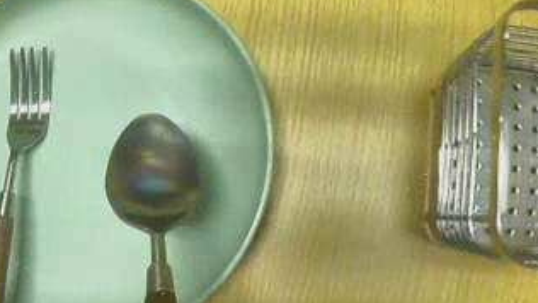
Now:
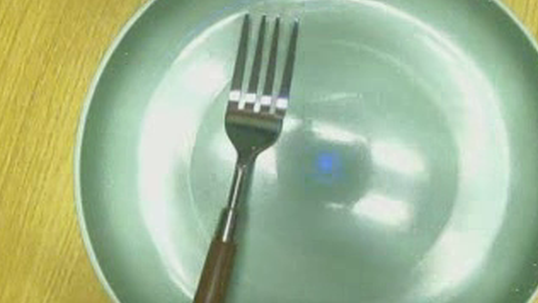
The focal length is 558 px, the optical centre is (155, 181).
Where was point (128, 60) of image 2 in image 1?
out of view
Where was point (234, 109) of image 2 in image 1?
[15, 120]
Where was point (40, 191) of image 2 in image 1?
out of view
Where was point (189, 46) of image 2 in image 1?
out of view
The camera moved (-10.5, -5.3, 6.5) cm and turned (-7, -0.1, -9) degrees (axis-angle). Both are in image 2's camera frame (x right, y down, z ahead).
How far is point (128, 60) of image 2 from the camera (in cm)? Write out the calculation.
Match in image 1: out of view, so can't triangulate
Depth by eye ≈ 23.2 cm
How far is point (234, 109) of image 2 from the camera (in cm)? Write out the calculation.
Match in image 1: (15, 120)
Lens distortion: too large to triangulate
Depth by eye ≈ 23.8 cm
